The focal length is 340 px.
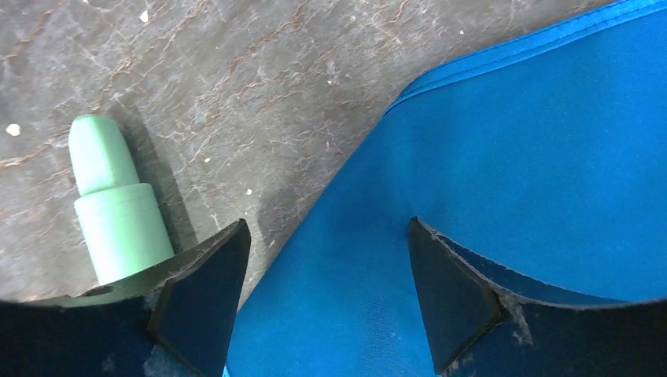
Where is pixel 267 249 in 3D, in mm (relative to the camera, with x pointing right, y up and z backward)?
(-31, -29, -167)

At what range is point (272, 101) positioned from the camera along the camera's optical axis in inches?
6.16

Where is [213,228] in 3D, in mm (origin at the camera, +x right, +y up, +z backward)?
(-59, -20, -170)

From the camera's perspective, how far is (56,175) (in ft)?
0.593

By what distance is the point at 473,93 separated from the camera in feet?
0.464

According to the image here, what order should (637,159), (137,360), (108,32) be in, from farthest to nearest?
(108,32) > (637,159) > (137,360)

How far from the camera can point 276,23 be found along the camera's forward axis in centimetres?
15.1

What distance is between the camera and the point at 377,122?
15.0 cm

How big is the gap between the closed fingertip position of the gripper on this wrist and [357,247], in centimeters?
1.9

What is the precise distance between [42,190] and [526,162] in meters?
0.243

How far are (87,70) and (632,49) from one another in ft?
0.794

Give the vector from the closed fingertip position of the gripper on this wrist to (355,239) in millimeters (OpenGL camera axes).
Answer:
(12, -7, -9)

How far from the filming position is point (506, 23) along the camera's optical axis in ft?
0.450

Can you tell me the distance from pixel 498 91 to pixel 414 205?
0.193 ft

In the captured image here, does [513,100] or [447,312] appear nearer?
[447,312]

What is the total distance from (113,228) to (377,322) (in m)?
0.129

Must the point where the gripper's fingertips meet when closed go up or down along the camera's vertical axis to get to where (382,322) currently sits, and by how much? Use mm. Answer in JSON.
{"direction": "down", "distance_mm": 47}

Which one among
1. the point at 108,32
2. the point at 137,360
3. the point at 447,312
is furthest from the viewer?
the point at 108,32

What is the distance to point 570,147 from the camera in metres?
0.139

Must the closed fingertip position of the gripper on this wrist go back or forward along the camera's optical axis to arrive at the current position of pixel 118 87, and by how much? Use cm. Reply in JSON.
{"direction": "forward", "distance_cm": 1.8}

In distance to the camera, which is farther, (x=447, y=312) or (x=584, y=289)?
(x=584, y=289)

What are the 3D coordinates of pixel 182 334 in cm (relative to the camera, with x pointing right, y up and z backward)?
(-3.6, -3.5, -8.2)

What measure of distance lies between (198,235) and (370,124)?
0.101 meters

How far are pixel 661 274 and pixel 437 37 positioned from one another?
13.5 cm

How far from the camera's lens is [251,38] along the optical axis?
0.506 feet

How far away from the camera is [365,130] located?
0.498 ft
